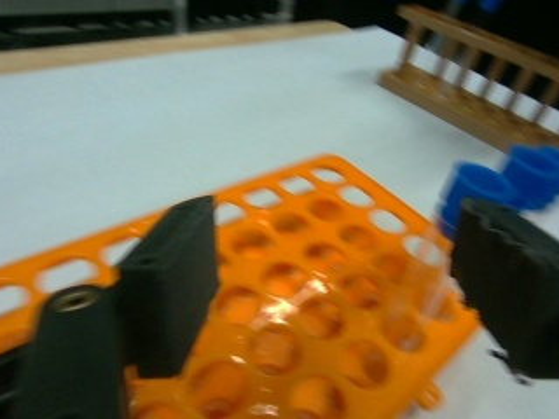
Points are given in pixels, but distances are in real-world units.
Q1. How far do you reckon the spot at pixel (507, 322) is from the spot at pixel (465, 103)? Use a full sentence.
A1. The estimated distance from the spot at pixel (465, 103) to the spot at pixel (507, 322) is 39 centimeters.

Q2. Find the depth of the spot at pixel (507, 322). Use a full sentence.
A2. Looking through the camera, the spot at pixel (507, 322) is about 7 centimeters away.

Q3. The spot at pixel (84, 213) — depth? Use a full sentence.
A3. The picture puts the spot at pixel (84, 213) at a depth of 23 centimeters.

